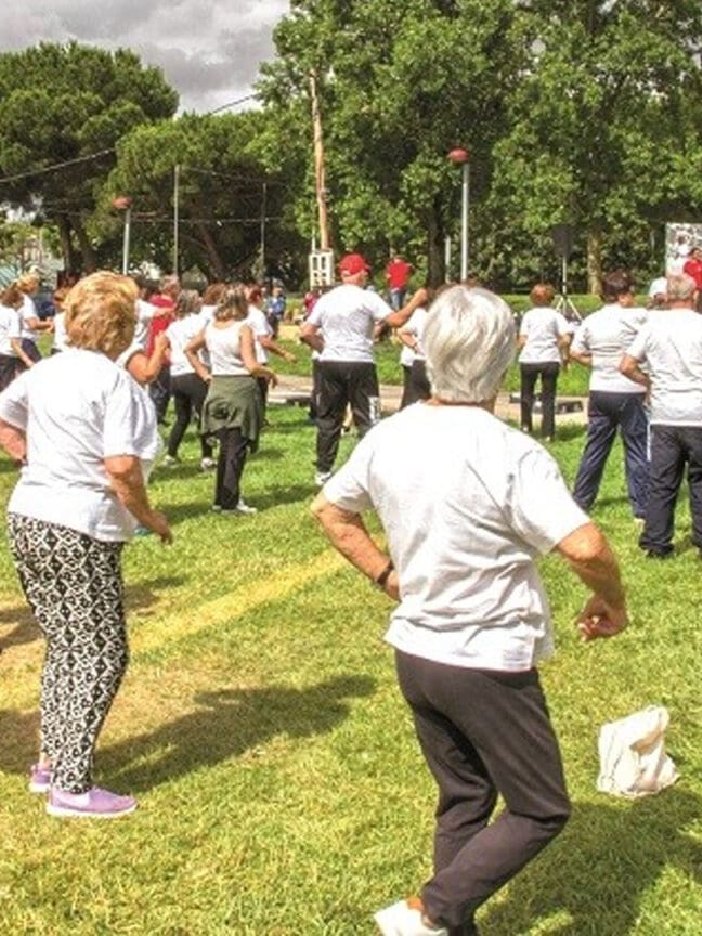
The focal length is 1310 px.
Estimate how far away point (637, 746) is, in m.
3.83
